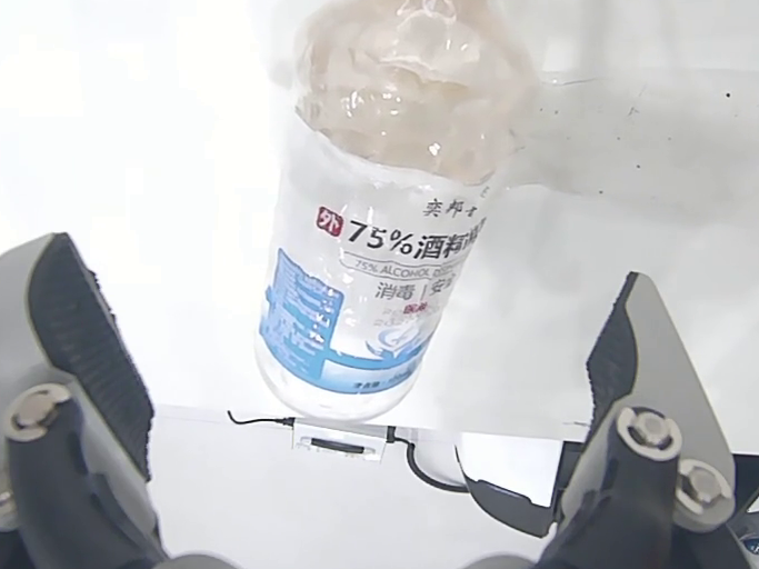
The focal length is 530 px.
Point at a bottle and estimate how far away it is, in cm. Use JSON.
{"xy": [416, 78], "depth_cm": 12.0}
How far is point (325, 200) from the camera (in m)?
0.136
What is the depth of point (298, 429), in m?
1.371
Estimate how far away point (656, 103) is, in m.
0.167
